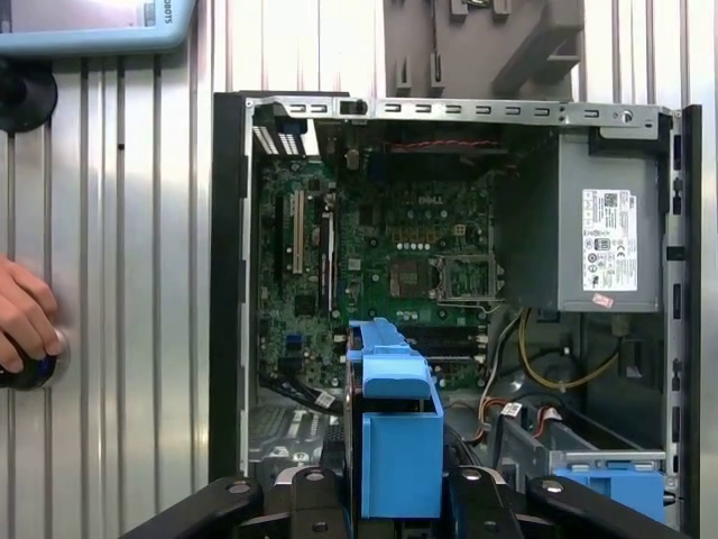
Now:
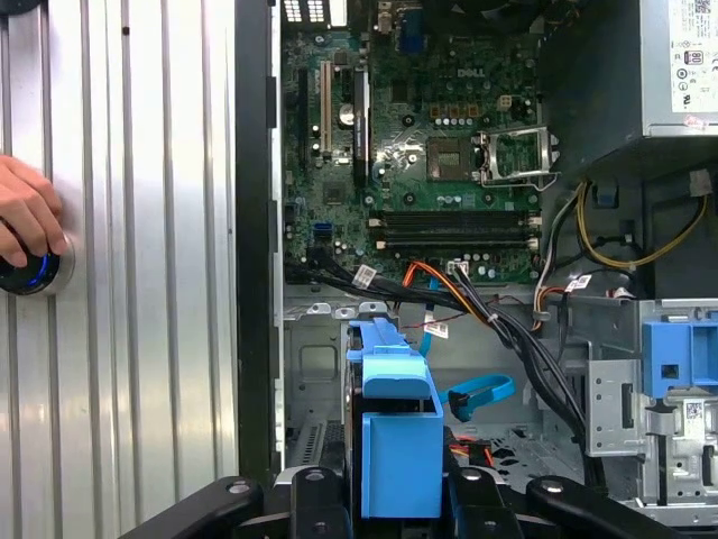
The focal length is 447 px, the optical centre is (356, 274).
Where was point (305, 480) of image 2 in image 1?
on the gripper
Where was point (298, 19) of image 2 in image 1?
[275, 152]
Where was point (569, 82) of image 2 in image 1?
[513, 224]
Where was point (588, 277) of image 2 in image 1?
[519, 406]
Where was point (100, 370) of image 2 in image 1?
[90, 455]
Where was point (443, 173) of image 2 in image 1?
[403, 291]
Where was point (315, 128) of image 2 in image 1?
[289, 247]
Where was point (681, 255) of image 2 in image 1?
[606, 379]
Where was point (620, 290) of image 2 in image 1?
[550, 411]
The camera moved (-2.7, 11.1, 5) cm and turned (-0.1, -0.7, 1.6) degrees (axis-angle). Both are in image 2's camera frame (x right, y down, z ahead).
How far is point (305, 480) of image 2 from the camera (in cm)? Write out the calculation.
In image 1: it moves with the camera, so can't triangulate
Depth ≈ 11.0 cm
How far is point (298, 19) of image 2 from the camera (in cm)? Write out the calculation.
In image 1: (275, 152)
Lens distortion: small
Corrected for the turn = (275, 152) rotated by (0.1, 0.7, -1.6) degrees = (277, 154)
Parallax in y = 154 - 19 = 135 px
Pixels from centre = 154 - 274 = -120 px
Depth = (focal length × move down - pixels from centre × move ahead) / parallax = (447 × 11.1 - (-120) × 5) / 135 = (4961.7 - (-600)) / 135 = 5561.7 / 135 = 41.2 cm
